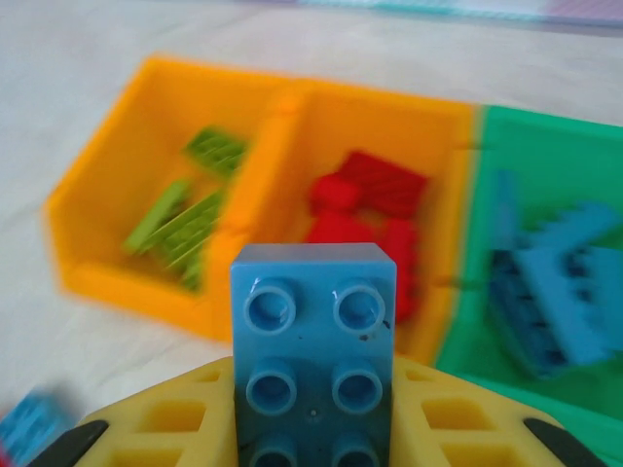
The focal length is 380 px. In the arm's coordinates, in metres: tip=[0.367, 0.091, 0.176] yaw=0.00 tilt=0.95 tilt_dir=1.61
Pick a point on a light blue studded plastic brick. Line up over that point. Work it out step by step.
Light blue studded plastic brick: at (313, 330)
Spot straight below the gripper: (313, 379)
Gap right in the picture ~ 0.001 m
Gap up in the picture ~ 0.006 m
Picture right, in the arm's axes = (cos(yaw), sin(yaw)) = (cos(0.00), sin(0.00)) = (1.000, 0.000)
Picture up, in the arm's axes = (-sin(yaw), cos(yaw)) = (0.000, 1.000)
Move = gap right * picture right + gap up * picture up = 0.001 * (1.000, 0.000) + 0.006 * (0.000, 1.000) = (0.001, 0.006) m
Target = tip + move = (0.367, 0.091) + (0.001, 0.006) = (0.368, 0.097) m
Length of the move = sqrt(0.001**2 + 0.006**2) = 0.006 m
Lined up before moving (within 0.02 m)? 0.006 < 0.02, so yes
